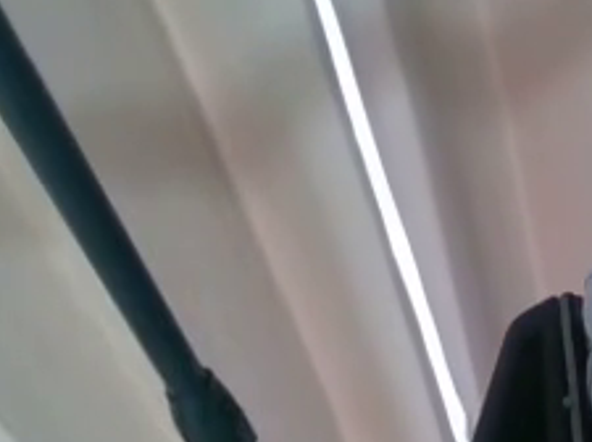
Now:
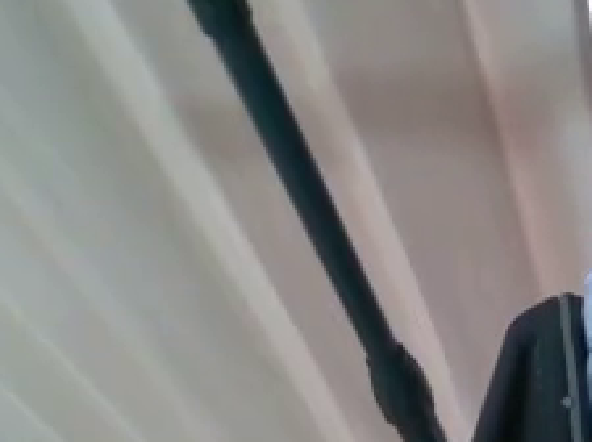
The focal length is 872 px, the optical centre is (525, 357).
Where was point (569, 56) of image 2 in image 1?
[302, 56]
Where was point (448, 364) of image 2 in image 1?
hidden
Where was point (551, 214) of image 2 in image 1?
[303, 242]
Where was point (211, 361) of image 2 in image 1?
out of view
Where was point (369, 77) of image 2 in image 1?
[64, 115]
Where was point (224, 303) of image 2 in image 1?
out of view
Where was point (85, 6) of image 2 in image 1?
out of view
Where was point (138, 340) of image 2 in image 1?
out of view
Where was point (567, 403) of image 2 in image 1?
on the gripper
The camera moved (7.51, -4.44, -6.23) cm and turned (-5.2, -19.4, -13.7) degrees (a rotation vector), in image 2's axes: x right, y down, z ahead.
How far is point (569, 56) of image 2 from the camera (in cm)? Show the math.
Same point in image 1: (302, 56)
Lens distortion: small
Without the rotation = (302, 56) rotated by (5.2, 19.4, 13.7) degrees = (686, -41)
Disparity in x = 686 − 569 = 117 px
Pixels from centre = 686 − 525 = 161 px
Depth = (focal length × move right − pixels from centre × move ahead) / disparity = (872 × 7.51 − 161 × (-6.23)) / 117 = (6548.72 − (-1003.03)) / 117 = 7551.75 / 117 = 64.5 cm
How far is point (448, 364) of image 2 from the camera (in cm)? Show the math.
Same point in image 1: hidden, so can't triangulate
Depth ≈ 96.3 cm
